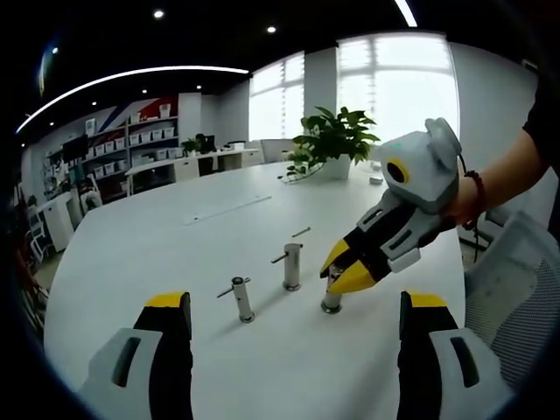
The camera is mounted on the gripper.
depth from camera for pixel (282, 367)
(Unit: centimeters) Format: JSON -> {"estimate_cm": 13.5}
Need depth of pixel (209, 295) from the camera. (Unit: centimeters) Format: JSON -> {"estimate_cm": 22.1}
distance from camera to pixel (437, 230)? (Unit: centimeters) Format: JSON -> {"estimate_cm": 13.9}
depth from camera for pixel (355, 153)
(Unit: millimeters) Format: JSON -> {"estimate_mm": 776}
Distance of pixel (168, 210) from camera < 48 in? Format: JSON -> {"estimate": true}
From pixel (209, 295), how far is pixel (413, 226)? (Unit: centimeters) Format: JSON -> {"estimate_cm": 26.1}
